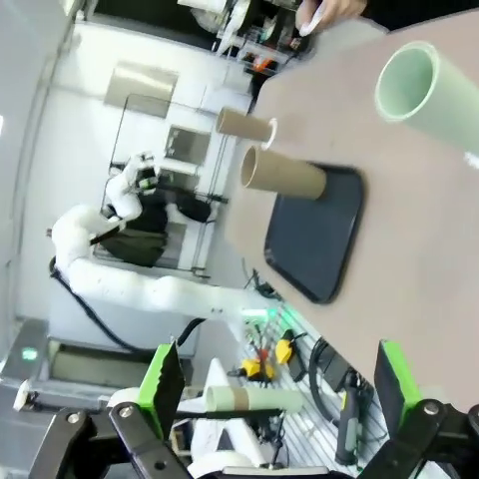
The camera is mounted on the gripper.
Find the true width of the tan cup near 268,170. approx. 7.3 centimetres
